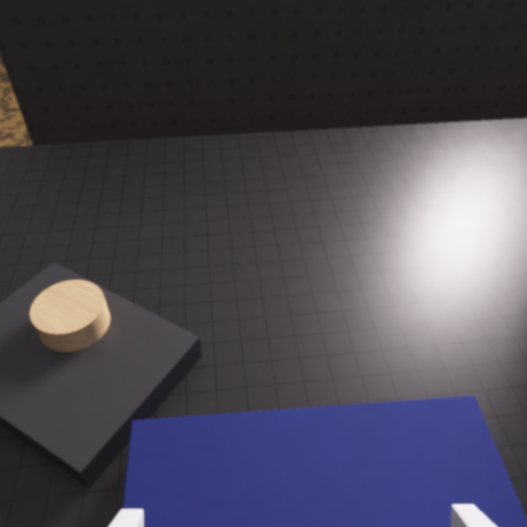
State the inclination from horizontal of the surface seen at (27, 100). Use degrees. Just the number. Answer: 90
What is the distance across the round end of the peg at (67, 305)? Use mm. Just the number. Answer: 41
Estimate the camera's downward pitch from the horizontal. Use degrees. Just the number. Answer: 44
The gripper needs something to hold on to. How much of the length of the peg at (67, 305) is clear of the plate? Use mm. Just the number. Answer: 16
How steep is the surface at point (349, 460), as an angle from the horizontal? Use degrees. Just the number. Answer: 0
